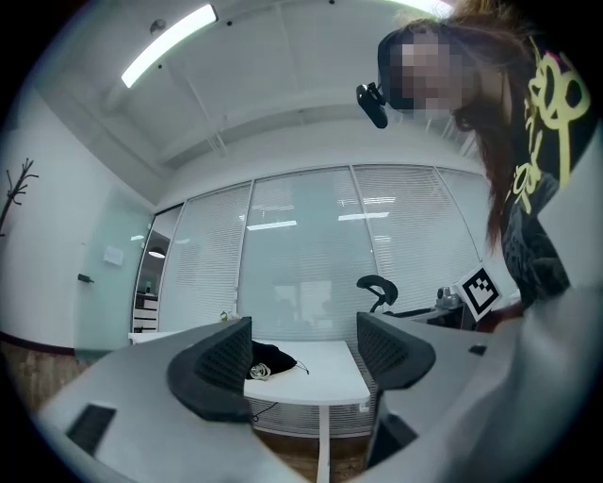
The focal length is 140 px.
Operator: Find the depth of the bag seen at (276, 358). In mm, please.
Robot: 444 mm.
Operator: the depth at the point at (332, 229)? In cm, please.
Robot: 111.9 cm.
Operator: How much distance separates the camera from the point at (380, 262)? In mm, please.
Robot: 949 mm.
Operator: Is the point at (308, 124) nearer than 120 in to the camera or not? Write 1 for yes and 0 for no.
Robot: 1
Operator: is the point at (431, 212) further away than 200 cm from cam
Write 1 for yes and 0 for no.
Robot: 0
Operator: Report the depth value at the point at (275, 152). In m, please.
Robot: 1.666 m.
